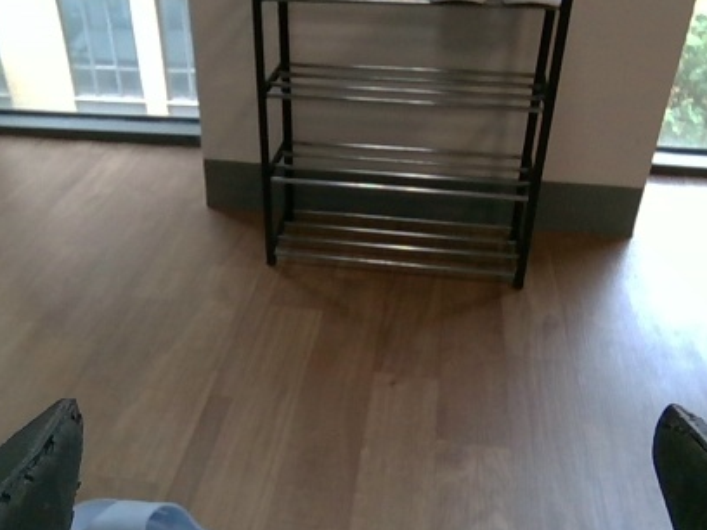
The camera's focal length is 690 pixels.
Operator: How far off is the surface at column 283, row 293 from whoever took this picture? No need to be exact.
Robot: 115 cm
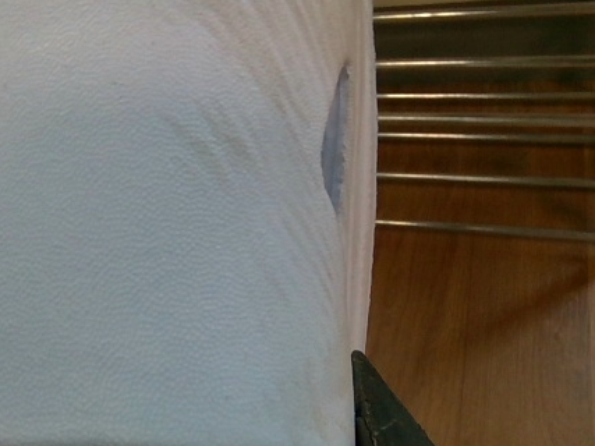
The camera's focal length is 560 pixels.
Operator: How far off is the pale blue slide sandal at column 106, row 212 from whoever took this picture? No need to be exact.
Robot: 7 cm
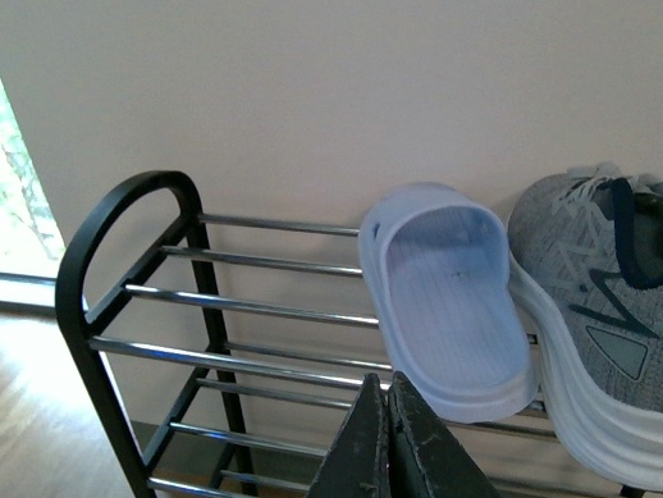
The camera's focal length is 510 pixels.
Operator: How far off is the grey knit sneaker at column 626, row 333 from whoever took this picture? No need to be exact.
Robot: 22 cm
